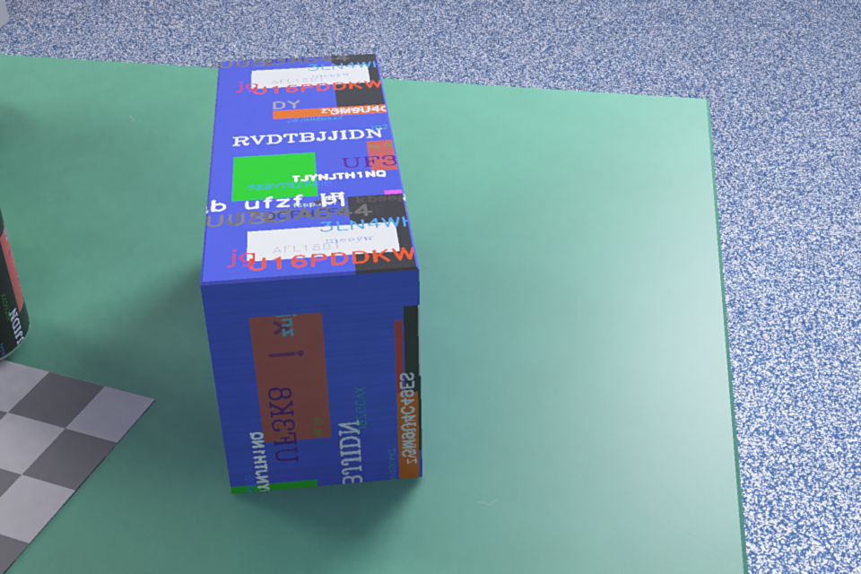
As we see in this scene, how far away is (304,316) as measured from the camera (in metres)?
0.362

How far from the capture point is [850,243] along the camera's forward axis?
1.737m

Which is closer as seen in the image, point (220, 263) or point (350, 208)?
point (220, 263)

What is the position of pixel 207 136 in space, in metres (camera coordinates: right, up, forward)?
(-0.124, 0.083, 0.628)

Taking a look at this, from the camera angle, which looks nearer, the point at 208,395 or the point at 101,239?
the point at 208,395

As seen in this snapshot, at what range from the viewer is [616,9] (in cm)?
253.0

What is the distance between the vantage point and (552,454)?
0.419 m

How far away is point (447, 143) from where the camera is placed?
0.619 metres

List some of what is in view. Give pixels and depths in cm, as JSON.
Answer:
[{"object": "box", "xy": [310, 277], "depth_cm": 35.4}]

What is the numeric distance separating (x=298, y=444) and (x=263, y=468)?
0.016 meters

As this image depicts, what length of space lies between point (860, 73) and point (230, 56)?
49.93 inches

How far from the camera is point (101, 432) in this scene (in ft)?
1.407

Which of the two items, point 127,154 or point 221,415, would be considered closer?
point 221,415

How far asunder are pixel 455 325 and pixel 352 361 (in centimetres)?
11.6

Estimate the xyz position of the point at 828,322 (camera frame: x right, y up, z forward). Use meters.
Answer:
(0.552, -0.049, 1.572)

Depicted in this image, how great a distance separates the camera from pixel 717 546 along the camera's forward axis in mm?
381

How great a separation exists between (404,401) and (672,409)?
11.5 cm

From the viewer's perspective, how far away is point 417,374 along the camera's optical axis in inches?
14.99
